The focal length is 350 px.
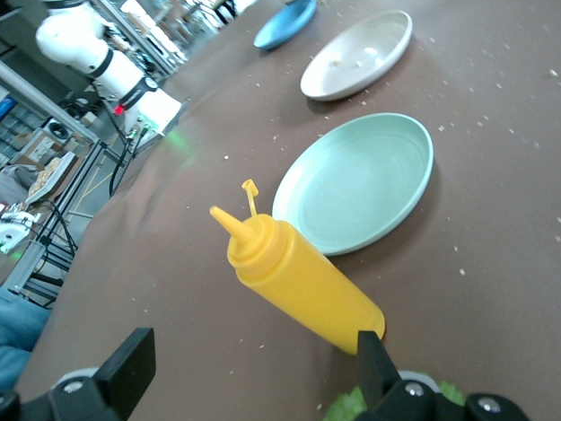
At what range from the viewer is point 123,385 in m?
0.120

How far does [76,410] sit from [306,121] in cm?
53.4

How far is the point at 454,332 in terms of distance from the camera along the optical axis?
0.252 meters

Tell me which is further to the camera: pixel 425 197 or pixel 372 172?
pixel 372 172

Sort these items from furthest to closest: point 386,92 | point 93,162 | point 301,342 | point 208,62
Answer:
point 93,162 → point 208,62 → point 386,92 → point 301,342

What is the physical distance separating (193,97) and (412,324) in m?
1.065

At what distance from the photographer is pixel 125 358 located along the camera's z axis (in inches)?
4.83

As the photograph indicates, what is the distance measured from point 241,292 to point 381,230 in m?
0.194

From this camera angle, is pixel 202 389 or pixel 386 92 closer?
pixel 202 389

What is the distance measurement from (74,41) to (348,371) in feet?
3.432

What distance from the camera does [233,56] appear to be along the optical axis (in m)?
1.152

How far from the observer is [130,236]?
755 millimetres

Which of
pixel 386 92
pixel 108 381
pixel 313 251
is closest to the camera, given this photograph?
pixel 108 381

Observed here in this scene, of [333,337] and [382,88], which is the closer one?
[333,337]

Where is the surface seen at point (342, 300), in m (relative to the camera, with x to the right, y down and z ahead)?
(0.043, 0.063, 0.241)

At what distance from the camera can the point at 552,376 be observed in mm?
205

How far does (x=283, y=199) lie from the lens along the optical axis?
0.448m

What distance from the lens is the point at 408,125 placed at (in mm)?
382

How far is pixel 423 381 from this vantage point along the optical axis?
0.107m

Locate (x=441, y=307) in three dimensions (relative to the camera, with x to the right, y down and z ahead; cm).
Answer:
(12.5, 7.5, 26.8)

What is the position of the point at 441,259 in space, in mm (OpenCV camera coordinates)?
(136, 42, 291)

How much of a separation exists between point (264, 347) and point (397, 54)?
1.421ft

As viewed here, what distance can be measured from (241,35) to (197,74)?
0.225 m
